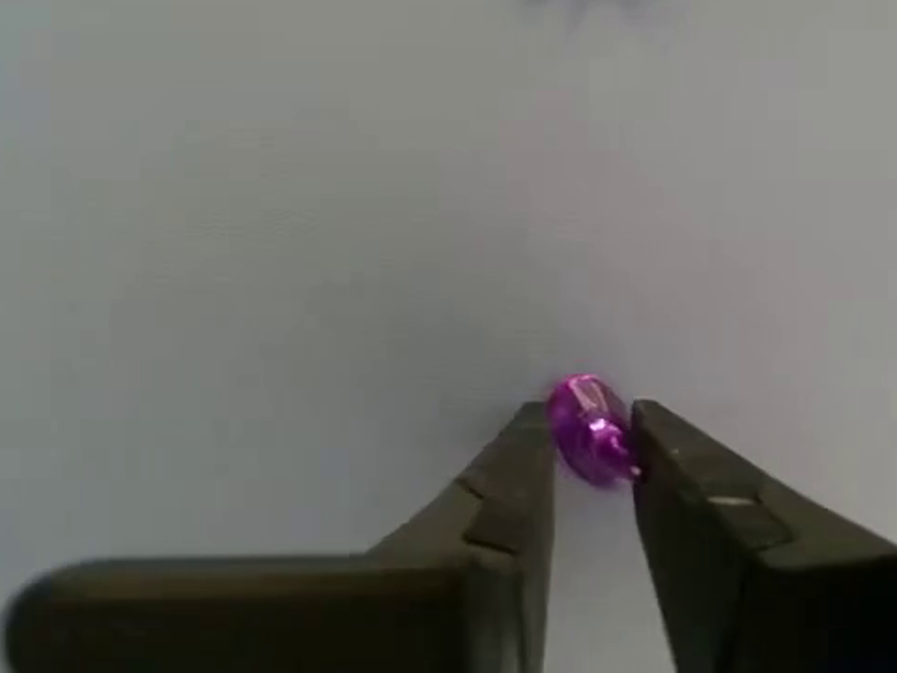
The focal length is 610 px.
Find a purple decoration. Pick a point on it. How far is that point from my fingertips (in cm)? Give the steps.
Where the fingertips would meet: at (583, 438), depth ≈ 10.9 cm
Purple decoration: at (585, 408), depth ≈ 10.4 cm
Forward = object depth - fingertip depth = 10.4 - 10.9 = -0.5 cm
Right of the fingertips ≈ 0.0 cm
Down from the fingertips ≈ -0.6 cm
Total distance = √(forward² + right² + down²) = √((-0.5)² + 0.0² + (-0.6)²) = 0.8 cm
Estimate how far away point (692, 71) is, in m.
0.106
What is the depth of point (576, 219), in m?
0.105
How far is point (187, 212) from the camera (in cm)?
9.4
